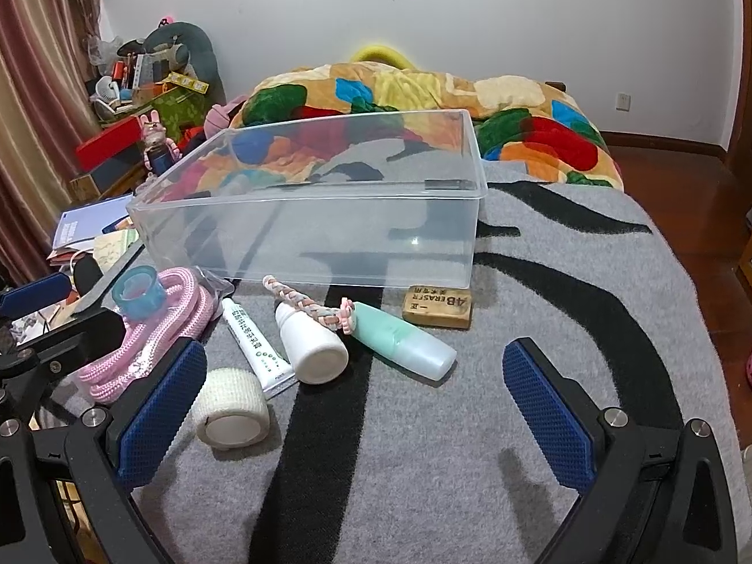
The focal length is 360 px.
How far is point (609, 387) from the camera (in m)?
0.136
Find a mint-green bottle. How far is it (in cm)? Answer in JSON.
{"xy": [406, 341], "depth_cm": 17.8}
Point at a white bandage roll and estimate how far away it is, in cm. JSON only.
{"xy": [232, 413], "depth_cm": 13.6}
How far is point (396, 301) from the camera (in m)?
0.221
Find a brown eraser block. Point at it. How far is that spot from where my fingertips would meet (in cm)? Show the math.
Where the fingertips would meet: at (354, 341), depth ~ 12.9 cm
Brown eraser block: at (438, 307), depth ~ 19.8 cm
Forward = object depth - fingertip depth = 19.8 - 12.9 = 6.9 cm
Right of the fingertips ~ 4.9 cm
Down from the fingertips ~ 0.0 cm
Straight-line distance = sqrt(forward**2 + right**2 + down**2) = sqrt(6.9**2 + 4.9**2 + 0.0**2) = 8.5 cm
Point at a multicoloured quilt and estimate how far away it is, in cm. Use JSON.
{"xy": [532, 114], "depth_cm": 65.0}
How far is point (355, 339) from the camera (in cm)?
20.1
